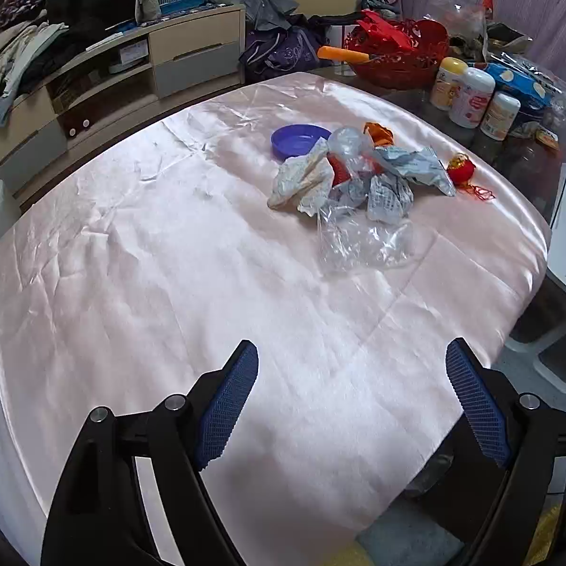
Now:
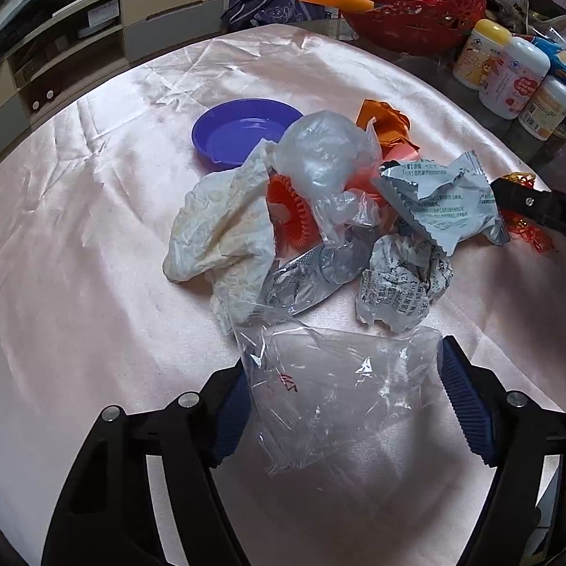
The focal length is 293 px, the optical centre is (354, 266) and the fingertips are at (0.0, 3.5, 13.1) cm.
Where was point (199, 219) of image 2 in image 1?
[294, 170]
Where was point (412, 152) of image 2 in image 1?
[391, 146]
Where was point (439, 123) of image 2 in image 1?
[413, 133]
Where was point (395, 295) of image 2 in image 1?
[382, 199]
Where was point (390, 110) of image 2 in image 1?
[381, 128]
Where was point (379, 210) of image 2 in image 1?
[373, 165]
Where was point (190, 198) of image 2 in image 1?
[284, 166]
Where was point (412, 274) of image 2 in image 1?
[388, 188]
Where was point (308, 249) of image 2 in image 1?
[343, 182]
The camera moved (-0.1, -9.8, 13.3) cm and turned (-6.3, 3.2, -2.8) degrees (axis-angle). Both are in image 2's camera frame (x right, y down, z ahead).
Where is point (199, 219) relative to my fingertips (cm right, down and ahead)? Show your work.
Same point in image 1: (294, 170)
Lens distortion: large, but it mostly cancels out here
Corrected for the turn = (294, 170) rotated by (6.3, -3.2, 2.8) degrees = (280, 128)
Disparity in y = 128 - 219 = -91 px
Pixels from centre = 128 - 266 = -138 px
Depth = (focal length · move down - pixels from centre · move ahead) / disparity = (293 · (-9.8) - (-138) · 13.3) / (-91) = (-2871.4 - (-1835.4)) / (-91) = -1036 / (-91) = 11.4 cm
Right of the camera ≈ -6.8 cm
Down from the camera ≈ -2.0 cm
From the fingertips = (right, down, depth) - fingertips = (-6.8, -2.0, 11.4) - (0.0, 3.5, 13.1) = (-6.8, -5.5, -1.7) cm
Would closing now pinch that exact spot? no
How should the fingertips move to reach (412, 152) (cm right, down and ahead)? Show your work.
Same point in image 1: (391, 146)
Lens distortion: too large to triangulate
Estimated depth ≈ 17.5 cm
Right of the camera ≈ 3.7 cm
Down from the camera ≈ -7.3 cm
From the fingertips = (right, down, depth) - fingertips = (3.7, -7.3, 17.5) - (0.0, 3.5, 13.1) = (3.7, -10.8, 4.4) cm
Would closing now pinch that exact spot? no
